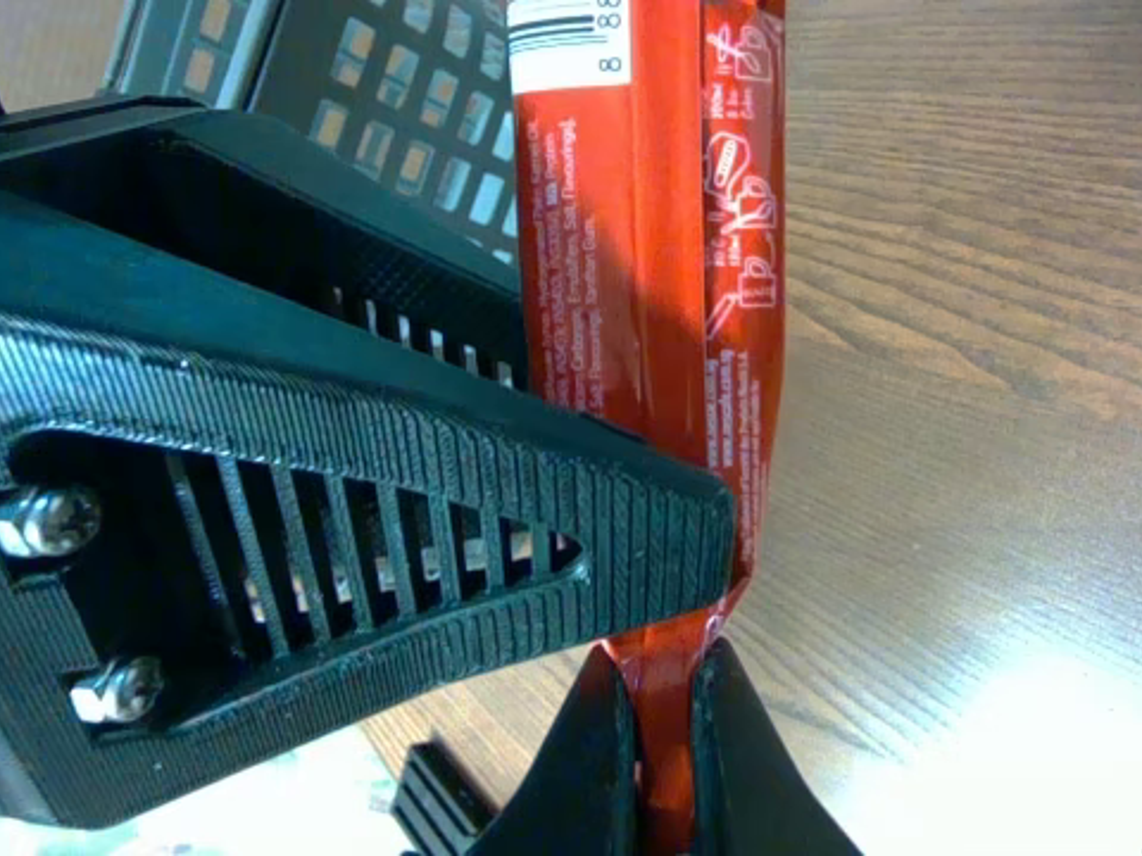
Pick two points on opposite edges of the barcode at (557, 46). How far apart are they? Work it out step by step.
Actual size ≈ 1.2 cm
Edges: (510, 46), (629, 46)
Apparent size = 629 - 510 = 119 px
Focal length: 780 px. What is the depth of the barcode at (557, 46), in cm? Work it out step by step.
Depth = focal length * actual size / apparent size = 780 * 1.2 / 119 = 7.9 cm
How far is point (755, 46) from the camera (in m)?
0.080
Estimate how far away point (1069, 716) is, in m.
0.317
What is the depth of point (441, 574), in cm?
8.0
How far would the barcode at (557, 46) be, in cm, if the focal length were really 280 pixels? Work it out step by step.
Depth = focal length * actual size / apparent size = 280 * 1.2 / 119 = 2.8 cm
